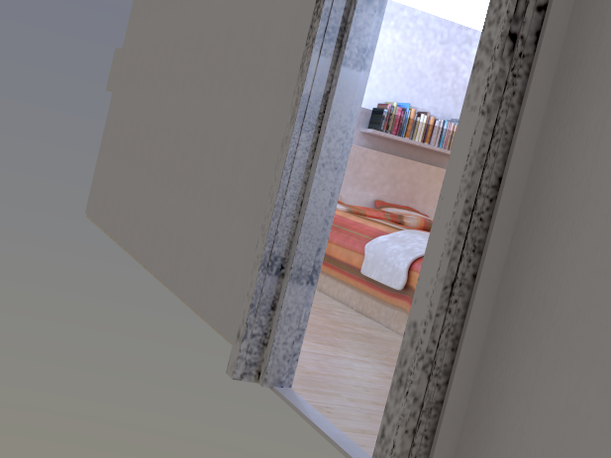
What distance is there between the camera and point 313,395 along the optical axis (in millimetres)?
2728

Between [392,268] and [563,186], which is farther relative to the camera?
[392,268]

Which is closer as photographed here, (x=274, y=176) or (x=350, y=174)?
(x=274, y=176)

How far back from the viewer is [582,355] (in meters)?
1.62

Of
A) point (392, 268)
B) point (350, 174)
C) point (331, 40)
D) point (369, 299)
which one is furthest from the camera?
point (350, 174)

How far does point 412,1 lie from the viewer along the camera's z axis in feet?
23.8

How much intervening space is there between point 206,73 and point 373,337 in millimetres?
1504

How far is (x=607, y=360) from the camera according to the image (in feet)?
5.14

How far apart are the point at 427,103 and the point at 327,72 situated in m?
4.91

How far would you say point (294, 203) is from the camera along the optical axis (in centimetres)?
268

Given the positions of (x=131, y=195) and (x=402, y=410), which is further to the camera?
(x=131, y=195)

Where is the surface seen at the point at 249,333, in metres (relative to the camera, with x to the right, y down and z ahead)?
(-0.17, 0.32, 2.69)

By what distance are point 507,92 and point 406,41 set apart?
5580 millimetres

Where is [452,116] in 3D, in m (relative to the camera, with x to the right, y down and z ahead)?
(1.25, -0.97, 7.55)

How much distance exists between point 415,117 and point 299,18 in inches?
159

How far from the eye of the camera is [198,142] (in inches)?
164

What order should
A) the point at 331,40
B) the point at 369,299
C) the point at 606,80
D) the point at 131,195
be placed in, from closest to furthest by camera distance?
the point at 606,80
the point at 331,40
the point at 369,299
the point at 131,195

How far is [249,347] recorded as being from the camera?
2.70m

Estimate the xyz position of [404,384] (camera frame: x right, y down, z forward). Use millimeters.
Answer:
(205, 322, 1820)

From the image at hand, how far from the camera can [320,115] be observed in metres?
2.67

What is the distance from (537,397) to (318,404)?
1.03 meters

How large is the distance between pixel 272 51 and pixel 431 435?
1.97 m

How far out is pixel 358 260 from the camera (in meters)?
4.84
